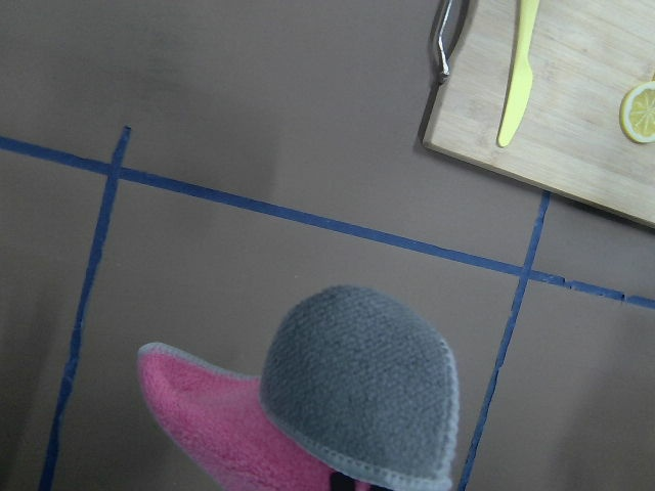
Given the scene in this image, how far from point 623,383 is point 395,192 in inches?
13.68

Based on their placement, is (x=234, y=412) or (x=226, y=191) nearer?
(x=234, y=412)

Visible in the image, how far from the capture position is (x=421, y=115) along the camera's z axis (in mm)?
445

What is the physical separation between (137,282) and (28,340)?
99mm

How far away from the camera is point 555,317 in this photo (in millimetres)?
503

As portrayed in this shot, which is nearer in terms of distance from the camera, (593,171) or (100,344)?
(100,344)

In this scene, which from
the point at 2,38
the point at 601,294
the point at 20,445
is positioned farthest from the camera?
the point at 601,294

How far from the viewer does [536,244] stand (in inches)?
19.19

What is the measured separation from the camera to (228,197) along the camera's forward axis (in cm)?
41.7

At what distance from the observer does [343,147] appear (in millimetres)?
433

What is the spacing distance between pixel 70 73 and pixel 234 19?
139 mm

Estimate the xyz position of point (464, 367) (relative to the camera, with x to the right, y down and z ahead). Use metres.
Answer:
(0.139, 0.122, 0.487)

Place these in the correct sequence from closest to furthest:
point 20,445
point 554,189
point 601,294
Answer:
point 20,445 → point 554,189 → point 601,294

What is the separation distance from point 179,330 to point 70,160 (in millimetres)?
168

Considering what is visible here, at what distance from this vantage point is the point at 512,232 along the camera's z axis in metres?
0.479

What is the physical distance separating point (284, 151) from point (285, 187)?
3.1cm

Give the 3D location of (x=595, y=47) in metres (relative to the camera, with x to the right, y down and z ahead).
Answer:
(0.257, -0.194, 0.457)

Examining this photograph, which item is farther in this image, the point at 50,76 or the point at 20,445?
the point at 20,445

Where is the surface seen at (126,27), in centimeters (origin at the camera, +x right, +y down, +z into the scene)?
(-16.3, -17.9, 38.3)

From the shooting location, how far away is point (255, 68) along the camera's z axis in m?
0.408

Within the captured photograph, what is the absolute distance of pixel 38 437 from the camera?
40.7 cm

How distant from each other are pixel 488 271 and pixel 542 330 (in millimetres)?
94

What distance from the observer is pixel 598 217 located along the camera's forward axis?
49.9cm
